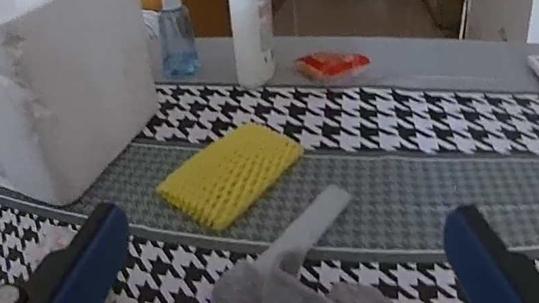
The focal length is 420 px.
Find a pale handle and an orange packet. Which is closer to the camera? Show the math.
Pale handle: pixel (318, 221), depth ≈ 27.6 cm
Orange packet: pixel (330, 64), depth ≈ 47.4 cm
Depths: 27.6 < 47.4
Answer: pale handle
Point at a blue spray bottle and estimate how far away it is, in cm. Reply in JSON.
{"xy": [172, 37], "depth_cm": 50.1}
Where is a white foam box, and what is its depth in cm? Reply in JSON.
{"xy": [39, 77], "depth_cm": 26.3}
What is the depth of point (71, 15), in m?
0.291
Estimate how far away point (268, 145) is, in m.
0.347
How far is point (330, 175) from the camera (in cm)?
33.4
